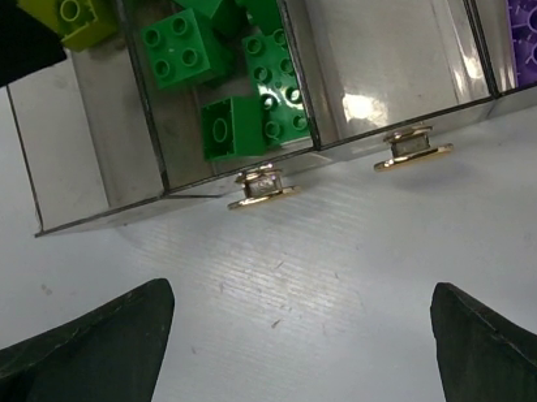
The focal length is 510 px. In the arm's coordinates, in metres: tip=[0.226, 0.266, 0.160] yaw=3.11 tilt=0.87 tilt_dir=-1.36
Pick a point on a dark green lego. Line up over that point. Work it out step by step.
Dark green lego: at (187, 55)
Going straight down, the gripper lands at: (382, 255)
Error right in the image ~ -0.088 m
Error up in the image ~ 0.102 m
Image right, in the arm's axes = (cos(yaw), sin(yaw)) = (cos(3.11), sin(3.11)) = (-1.000, 0.032)
Image up, in the arm's axes = (-sin(yaw), cos(yaw)) = (-0.032, -1.000)
Move = error right * image right + error up * image up = -0.088 * (-1.000, 0.032) + 0.102 * (-0.032, -1.000) = (0.085, -0.105) m
Target = tip + move = (0.226, 0.266) + (0.085, -0.105) = (0.311, 0.161) m
Distance to move = sqrt(0.085**2 + (-0.105)**2) = 0.135 m
Lined up to begin with (within 0.02 m)? 0.135 >= 0.02, so no
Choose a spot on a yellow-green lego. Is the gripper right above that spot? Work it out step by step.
Yellow-green lego: at (86, 16)
Going straight down, the gripper lands at: (382, 255)
Error right in the image ~ -0.173 m
Error up in the image ~ 0.141 m
Image right, in the arm's axes = (cos(yaw), sin(yaw)) = (cos(3.11), sin(3.11)) = (-1.000, 0.032)
Image up, in the arm's axes = (-sin(yaw), cos(yaw)) = (-0.032, -1.000)
Move = error right * image right + error up * image up = -0.173 * (-1.000, 0.032) + 0.141 * (-0.032, -1.000) = (0.168, -0.147) m
Target = tip + move = (0.226, 0.266) + (0.168, -0.147) = (0.394, 0.119) m
Distance to move = sqrt(0.168**2 + (-0.147)**2) = 0.223 m
Lined up (within 0.02 m)? 0.223 >= 0.02, so no
